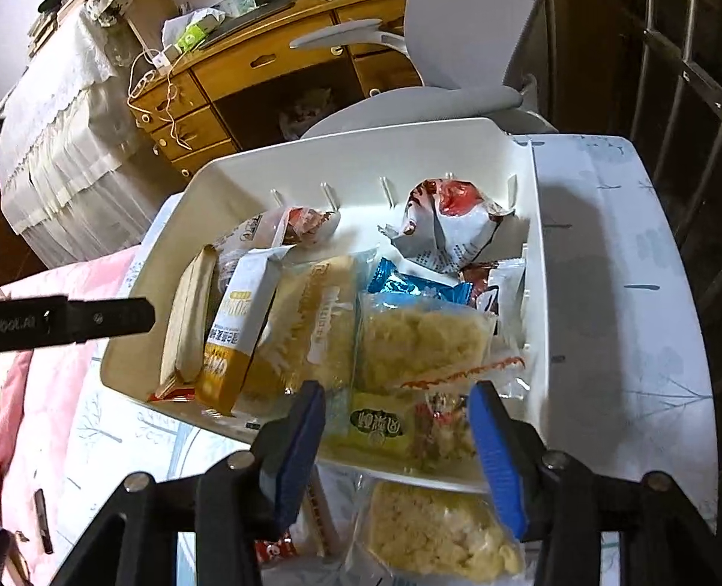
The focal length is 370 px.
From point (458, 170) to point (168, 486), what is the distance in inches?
12.19

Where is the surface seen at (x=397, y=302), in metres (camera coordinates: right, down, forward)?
(0.024, 0.007, 0.249)

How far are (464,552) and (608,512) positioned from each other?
144mm

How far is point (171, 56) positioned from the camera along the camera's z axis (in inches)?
40.77

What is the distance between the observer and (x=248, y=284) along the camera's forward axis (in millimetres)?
249

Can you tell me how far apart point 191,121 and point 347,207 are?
1.08m

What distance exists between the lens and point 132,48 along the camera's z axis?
1.03 metres

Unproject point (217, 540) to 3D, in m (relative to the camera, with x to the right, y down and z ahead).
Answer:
(-0.027, 0.044, 0.052)

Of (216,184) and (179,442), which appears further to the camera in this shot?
(216,184)

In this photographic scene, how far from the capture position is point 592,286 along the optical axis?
9.57 inches

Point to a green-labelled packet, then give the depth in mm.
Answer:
(378, 424), 215 mm

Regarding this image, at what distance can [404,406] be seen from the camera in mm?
216

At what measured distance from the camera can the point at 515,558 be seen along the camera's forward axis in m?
0.15

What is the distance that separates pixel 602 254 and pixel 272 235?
0.27 m

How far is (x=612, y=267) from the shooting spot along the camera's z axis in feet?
0.80

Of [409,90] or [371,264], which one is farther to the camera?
[409,90]

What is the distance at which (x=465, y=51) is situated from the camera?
1.783 ft
